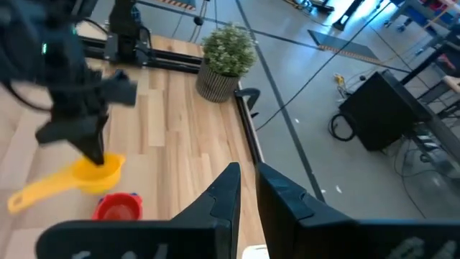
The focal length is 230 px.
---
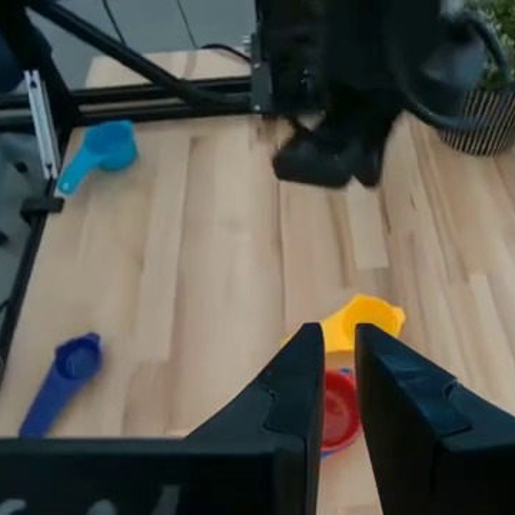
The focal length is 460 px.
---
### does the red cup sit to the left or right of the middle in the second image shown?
right

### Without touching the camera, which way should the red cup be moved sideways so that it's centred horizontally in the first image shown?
right

